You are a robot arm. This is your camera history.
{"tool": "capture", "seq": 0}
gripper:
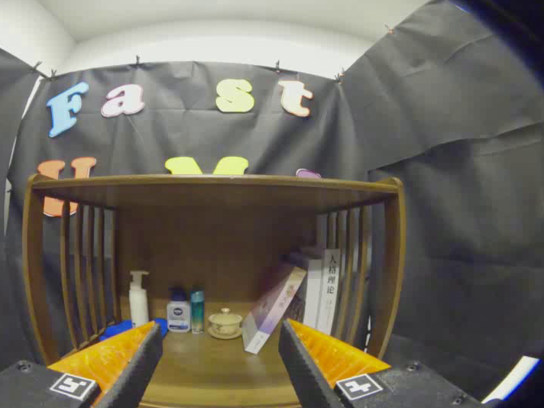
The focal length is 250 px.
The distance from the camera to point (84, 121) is 86.5 cm.
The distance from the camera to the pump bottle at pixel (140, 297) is 47.7 cm.
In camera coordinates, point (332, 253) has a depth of 49.0 cm.
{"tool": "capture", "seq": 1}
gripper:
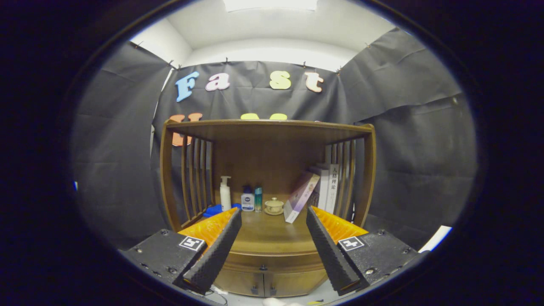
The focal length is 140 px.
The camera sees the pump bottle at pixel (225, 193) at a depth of 53.9 cm.
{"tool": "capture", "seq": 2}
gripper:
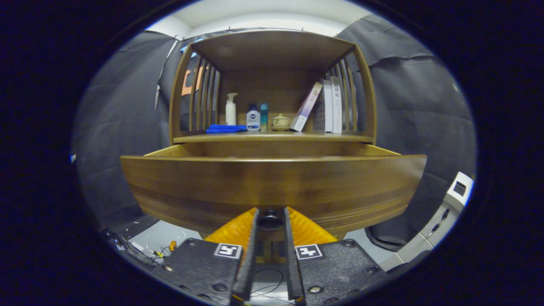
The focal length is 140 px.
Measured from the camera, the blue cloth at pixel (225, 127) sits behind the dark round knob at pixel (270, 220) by 36.4 cm.
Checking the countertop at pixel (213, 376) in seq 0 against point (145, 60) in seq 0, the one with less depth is the countertop at pixel (213, 376) in seq 0.
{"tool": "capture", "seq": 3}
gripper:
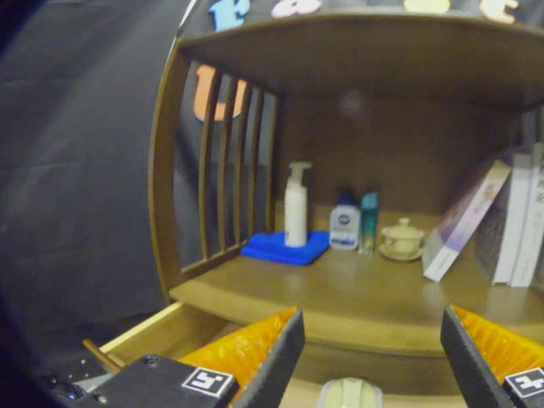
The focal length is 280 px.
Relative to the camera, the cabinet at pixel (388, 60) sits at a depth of 30.6 cm.
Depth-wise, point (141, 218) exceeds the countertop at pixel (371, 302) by 90.9 cm.
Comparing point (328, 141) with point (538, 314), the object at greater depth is point (328, 141).
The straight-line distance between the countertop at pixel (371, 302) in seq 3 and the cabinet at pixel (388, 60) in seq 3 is 38.1 cm.
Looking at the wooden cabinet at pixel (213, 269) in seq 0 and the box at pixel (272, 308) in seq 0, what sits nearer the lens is the box.
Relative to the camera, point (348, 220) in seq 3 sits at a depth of 54.5 cm.
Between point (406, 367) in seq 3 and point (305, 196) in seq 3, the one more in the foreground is point (406, 367) in seq 3.
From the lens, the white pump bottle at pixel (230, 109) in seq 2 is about 53.3 cm away.
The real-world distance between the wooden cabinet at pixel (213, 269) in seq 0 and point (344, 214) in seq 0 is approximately 35.9 cm.
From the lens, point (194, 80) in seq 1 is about 91.6 cm away.
